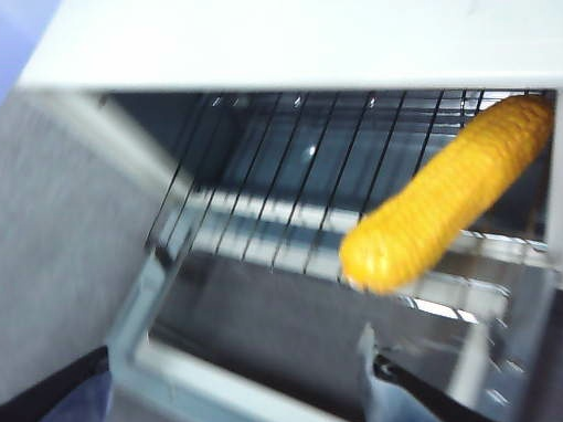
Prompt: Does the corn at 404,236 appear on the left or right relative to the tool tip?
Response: Looks like right.

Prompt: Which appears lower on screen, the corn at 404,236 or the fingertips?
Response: In the shot, the fingertips appear lower than the corn at 404,236.

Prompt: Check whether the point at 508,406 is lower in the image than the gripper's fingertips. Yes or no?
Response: Yes.

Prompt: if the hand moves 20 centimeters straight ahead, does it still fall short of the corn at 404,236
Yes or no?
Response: No

